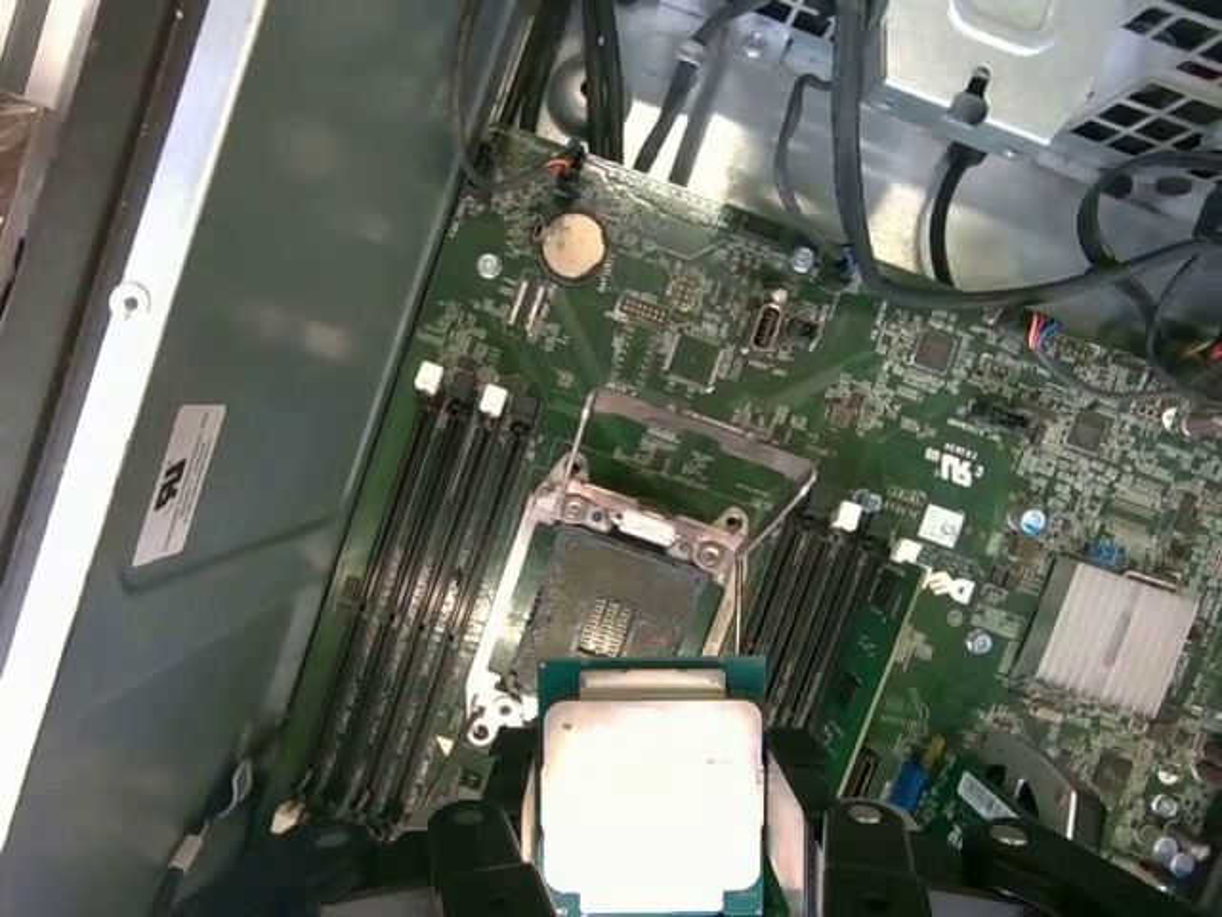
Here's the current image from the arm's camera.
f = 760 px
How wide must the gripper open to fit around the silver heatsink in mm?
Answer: Roughly 46 millimetres.
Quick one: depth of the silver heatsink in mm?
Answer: Roughly 244 millimetres.
